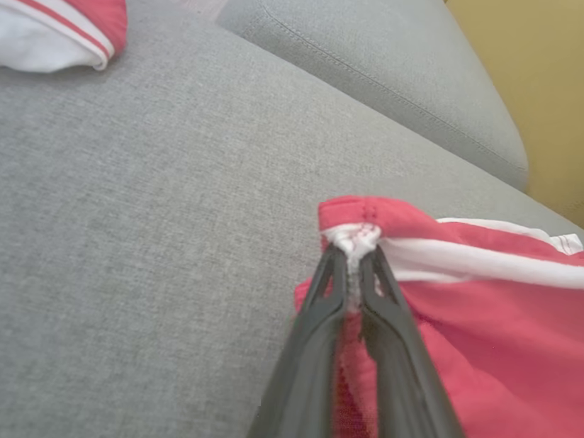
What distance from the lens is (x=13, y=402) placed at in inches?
3.92

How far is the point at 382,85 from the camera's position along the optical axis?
0.464 metres

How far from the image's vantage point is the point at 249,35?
17.37 inches

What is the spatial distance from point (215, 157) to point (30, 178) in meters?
0.071

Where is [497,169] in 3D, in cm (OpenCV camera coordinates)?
(34.1, -8.4, 53.0)

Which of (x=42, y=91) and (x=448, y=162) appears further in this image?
(x=448, y=162)

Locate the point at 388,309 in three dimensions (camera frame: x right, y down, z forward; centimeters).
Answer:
(2.2, 2.0, 7.6)

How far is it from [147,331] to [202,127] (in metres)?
0.109

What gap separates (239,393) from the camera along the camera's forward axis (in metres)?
0.119

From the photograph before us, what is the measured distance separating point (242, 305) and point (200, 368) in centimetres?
2.7

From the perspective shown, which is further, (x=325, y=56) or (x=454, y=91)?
(x=454, y=91)

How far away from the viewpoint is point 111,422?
10.4 cm

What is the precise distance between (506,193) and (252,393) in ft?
1.069

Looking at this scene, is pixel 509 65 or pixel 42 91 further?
pixel 509 65

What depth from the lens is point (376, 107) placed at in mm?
471

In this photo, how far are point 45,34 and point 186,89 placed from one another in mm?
64

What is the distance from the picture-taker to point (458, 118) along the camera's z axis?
499mm

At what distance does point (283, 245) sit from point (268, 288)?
0.93 inches

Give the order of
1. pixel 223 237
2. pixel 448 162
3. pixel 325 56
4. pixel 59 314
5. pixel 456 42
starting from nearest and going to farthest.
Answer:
pixel 59 314 < pixel 223 237 < pixel 448 162 < pixel 325 56 < pixel 456 42

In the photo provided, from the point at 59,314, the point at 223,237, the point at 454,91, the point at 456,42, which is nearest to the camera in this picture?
the point at 59,314

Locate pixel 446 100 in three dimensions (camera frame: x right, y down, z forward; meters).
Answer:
(0.234, -0.182, 0.498)

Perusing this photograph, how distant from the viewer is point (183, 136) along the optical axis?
0.180 m

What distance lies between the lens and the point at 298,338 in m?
0.071
